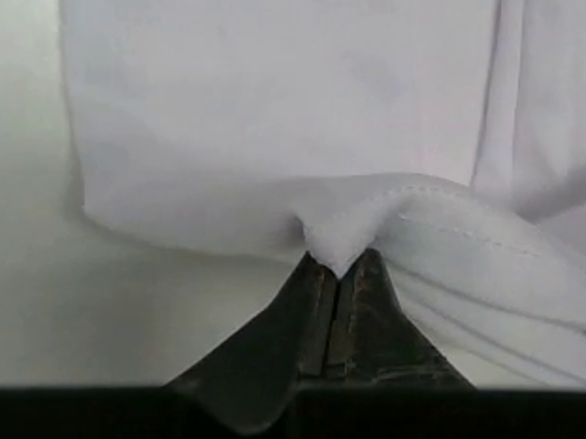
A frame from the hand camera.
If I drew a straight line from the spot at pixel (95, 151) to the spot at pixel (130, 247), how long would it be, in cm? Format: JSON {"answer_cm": 3.3}
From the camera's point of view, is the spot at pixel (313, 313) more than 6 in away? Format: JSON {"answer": false}
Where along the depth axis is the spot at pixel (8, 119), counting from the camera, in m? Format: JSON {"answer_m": 0.227}
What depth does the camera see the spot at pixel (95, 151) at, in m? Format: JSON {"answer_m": 0.236}
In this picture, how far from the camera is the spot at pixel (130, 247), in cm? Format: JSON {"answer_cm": 24.5}
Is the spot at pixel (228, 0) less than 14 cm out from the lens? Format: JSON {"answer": false}
